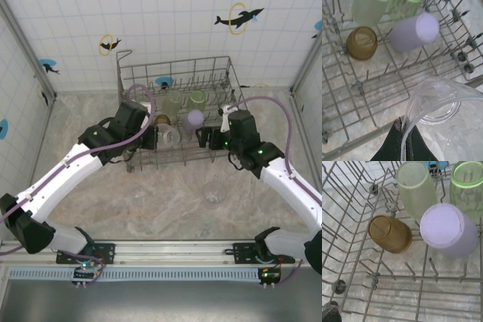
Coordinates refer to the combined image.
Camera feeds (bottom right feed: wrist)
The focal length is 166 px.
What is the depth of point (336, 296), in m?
0.40
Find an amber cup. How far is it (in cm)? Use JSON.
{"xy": [390, 233], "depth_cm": 30.2}
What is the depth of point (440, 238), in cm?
21.6
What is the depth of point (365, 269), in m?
0.42
